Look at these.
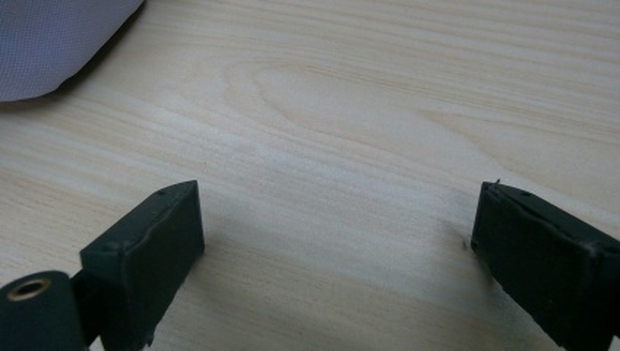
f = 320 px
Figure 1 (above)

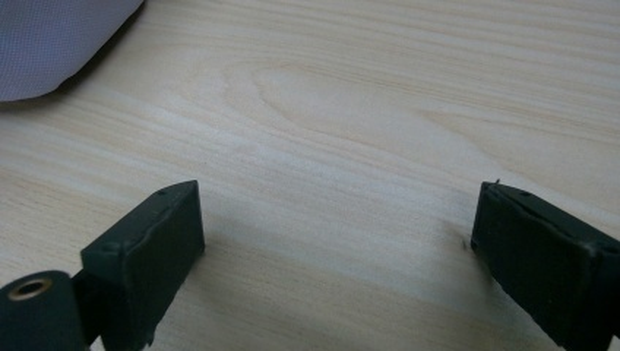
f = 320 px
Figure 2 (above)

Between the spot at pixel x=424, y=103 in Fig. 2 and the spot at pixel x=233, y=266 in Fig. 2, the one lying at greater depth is the spot at pixel x=424, y=103 in Fig. 2.
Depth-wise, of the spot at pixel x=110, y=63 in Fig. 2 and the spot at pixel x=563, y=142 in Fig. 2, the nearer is the spot at pixel x=563, y=142 in Fig. 2.
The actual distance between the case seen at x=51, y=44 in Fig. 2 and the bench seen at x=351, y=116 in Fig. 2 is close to 115 mm.
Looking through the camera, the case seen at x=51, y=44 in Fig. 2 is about 117 mm away.
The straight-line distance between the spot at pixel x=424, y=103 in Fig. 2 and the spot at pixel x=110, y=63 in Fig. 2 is 137 mm.
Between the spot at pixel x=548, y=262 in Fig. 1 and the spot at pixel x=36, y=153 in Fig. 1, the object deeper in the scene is the spot at pixel x=36, y=153 in Fig. 1.
